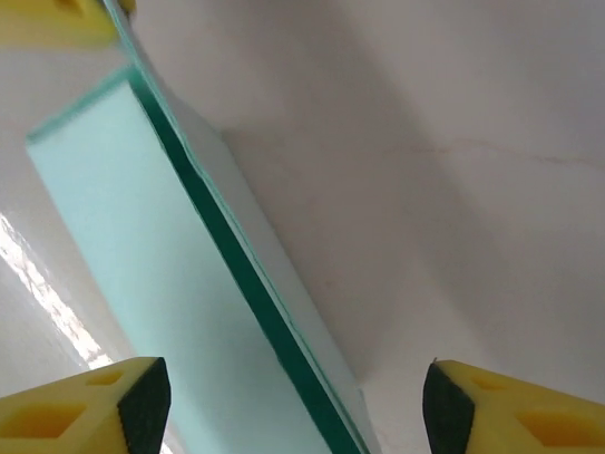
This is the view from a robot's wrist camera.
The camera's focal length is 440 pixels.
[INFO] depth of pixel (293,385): 5 in
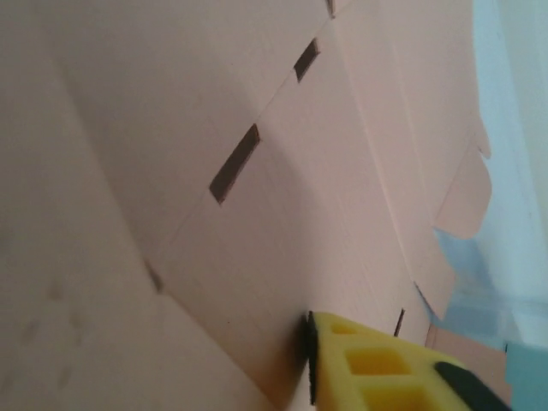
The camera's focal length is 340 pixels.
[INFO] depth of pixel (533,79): 16 in
